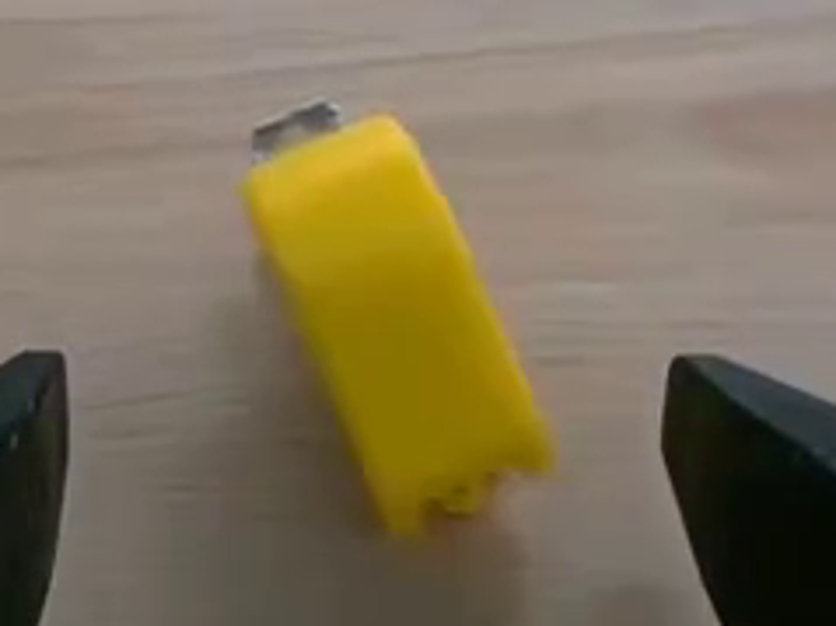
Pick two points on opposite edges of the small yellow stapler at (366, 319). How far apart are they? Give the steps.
Real span: about 1.8 cm
Edge pixels: (302, 348), (478, 270)
Apparent span = sqrt((478 - 302)^2 + (348 - 270)^2) = 193 px
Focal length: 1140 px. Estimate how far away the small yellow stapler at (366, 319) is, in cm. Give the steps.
Distance = focal length * real span / apparent span = 1140 * 1.8 / 193 = 10.6 cm
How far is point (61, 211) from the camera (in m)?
0.14
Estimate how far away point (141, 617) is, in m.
0.12
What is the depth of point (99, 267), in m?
0.14
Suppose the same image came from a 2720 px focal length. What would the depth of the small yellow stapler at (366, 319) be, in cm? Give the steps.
Distance = focal length * real span / apparent span = 2720 * 1.8 / 193 = 25.4 cm
